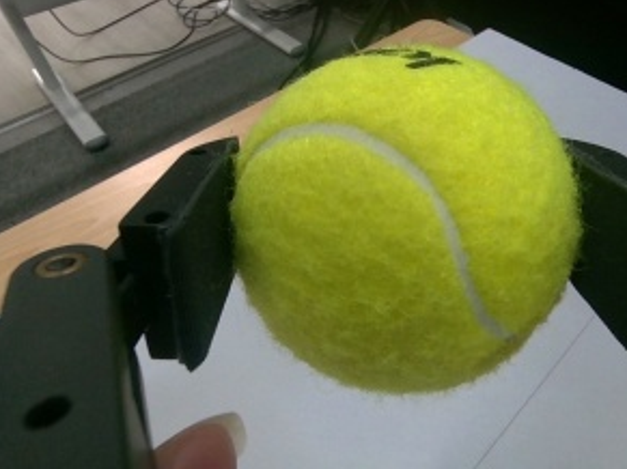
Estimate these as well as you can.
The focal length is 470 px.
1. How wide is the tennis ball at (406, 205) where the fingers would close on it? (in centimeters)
6.8cm
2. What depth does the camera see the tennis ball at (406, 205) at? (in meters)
0.076m
